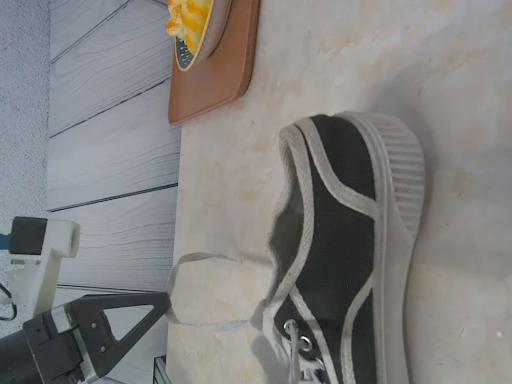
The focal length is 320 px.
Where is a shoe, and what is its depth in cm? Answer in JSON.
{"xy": [351, 204], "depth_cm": 16.2}
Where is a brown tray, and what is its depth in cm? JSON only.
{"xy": [213, 84], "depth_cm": 47.1}
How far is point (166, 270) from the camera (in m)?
0.717
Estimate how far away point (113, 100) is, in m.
0.629
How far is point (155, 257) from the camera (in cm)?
69.2
